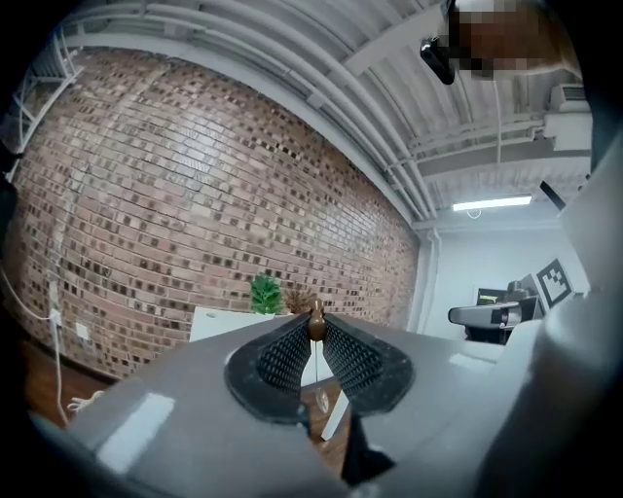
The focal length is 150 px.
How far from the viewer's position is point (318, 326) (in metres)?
0.10

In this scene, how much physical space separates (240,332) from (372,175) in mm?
2075

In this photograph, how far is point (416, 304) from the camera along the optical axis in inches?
114.03

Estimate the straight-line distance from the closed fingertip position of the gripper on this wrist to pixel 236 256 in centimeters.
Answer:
84.4

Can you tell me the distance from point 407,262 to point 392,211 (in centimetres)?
111.9

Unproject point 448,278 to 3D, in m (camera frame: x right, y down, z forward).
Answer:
(2.812, 0.681, 2.428)

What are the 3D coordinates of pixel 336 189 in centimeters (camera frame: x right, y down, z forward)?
(20.6, -53.9, 132.0)

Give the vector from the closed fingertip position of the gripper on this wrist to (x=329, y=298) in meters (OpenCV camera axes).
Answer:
(0.129, 0.415, 1.172)

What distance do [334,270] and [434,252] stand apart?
286.5 centimetres

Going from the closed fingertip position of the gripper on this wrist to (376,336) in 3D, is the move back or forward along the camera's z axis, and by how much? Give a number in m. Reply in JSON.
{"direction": "back", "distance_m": 0.045}

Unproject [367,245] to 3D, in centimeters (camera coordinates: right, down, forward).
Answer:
(61.2, -0.9, 163.9)

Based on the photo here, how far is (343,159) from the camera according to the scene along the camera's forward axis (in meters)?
1.39

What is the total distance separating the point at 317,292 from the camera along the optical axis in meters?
1.20

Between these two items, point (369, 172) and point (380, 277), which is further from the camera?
point (380, 277)

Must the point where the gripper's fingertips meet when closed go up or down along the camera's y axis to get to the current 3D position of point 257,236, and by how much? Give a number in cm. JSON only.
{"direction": "up", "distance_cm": 11.4}

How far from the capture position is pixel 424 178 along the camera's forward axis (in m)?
1.65

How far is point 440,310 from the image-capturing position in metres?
2.36

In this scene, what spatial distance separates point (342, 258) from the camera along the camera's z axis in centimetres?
137.5

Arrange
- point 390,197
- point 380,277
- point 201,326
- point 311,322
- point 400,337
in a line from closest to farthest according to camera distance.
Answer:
1. point 400,337
2. point 311,322
3. point 201,326
4. point 380,277
5. point 390,197

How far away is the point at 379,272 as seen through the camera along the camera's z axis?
1835mm

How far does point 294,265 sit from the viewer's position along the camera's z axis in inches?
41.60

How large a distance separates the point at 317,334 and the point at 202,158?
3.402 ft

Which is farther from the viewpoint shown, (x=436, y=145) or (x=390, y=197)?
(x=390, y=197)

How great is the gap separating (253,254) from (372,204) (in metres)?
1.50

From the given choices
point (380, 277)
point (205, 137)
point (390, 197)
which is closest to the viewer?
point (205, 137)

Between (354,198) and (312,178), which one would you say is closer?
(312,178)

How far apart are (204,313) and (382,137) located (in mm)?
1994
